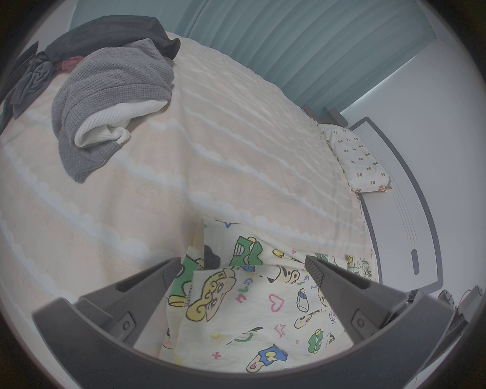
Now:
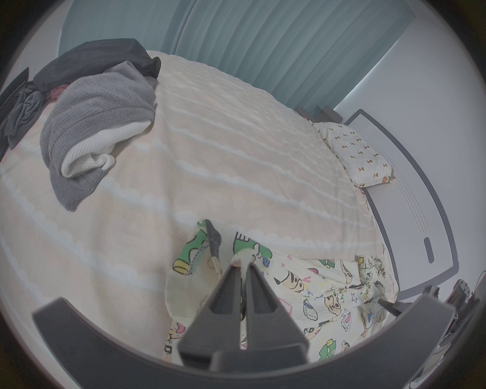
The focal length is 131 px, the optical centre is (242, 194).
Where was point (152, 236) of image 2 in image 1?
[166, 212]
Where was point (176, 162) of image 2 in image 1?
[191, 144]
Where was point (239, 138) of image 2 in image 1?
[249, 129]
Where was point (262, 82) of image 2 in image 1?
[273, 76]
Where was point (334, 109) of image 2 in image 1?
[341, 112]
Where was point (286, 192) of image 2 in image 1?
[289, 186]
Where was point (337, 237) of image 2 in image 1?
[331, 234]
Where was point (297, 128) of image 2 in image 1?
[302, 126]
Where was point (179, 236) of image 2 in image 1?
[192, 215]
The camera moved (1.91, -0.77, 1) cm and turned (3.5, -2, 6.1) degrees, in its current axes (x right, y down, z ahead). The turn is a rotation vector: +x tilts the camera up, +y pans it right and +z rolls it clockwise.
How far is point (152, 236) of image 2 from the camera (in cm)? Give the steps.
Same point in image 1: (166, 212)
Lens distortion: too large to triangulate
Estimated depth ≈ 11.0 cm
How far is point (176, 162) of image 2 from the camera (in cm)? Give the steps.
Same point in image 1: (191, 144)
Lens distortion: too large to triangulate
Estimated depth ≈ 16.7 cm
